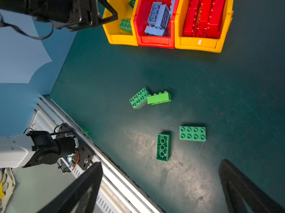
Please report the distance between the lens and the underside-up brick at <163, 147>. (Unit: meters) Roughly 0.329 meters
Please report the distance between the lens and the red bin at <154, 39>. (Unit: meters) Roughly 0.349 meters
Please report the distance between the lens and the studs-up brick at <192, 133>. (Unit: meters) Roughly 0.303 meters
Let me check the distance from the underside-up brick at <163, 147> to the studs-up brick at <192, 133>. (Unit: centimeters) Roughly 8.8 centimeters
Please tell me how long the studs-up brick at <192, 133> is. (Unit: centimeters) Roughly 6.3 centimeters
